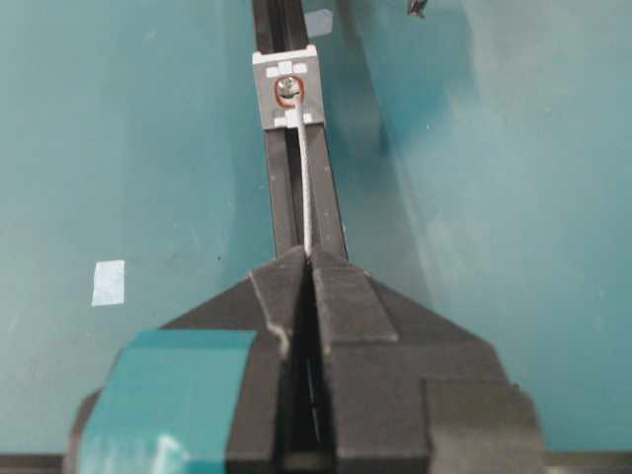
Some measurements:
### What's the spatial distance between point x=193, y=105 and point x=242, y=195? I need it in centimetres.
5.0 centimeters

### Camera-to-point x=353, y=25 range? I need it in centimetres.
27.8 centimeters

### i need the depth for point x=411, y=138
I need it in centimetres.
24.2 centimeters

